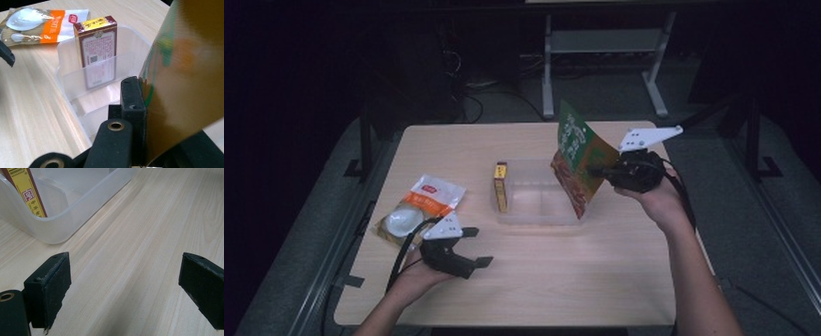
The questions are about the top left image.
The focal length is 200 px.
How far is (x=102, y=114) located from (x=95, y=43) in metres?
0.103

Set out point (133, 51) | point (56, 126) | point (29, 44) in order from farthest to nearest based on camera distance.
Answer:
point (29, 44) → point (133, 51) → point (56, 126)

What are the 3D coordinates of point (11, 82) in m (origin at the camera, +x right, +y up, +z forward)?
(-0.184, 0.004, 0.378)

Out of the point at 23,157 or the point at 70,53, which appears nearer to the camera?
the point at 23,157

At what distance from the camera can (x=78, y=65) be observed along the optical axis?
0.347 metres

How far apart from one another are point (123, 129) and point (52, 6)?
0.566m

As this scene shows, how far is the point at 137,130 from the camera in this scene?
79mm

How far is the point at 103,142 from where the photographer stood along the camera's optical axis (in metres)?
0.064

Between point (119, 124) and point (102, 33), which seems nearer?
point (119, 124)

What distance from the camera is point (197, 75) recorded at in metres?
0.052

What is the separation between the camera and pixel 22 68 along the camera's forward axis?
0.402m

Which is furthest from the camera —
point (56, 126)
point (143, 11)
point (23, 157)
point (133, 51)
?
point (143, 11)

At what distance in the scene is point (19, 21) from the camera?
46.6 centimetres

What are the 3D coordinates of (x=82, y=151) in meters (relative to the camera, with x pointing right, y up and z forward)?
(-0.043, -0.096, 0.295)

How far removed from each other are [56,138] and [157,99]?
265 mm

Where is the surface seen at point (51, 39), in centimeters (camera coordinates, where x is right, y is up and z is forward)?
(-12.8, 9.3, 42.9)

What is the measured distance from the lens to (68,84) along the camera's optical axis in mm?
322

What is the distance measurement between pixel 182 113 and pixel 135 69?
32.2cm

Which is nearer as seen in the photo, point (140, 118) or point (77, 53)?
point (140, 118)

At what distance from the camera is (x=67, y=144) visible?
11.92 inches

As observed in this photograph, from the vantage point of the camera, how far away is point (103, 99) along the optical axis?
355 mm

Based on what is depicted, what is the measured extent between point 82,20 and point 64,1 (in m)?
0.131

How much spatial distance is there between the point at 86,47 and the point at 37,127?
0.145 meters
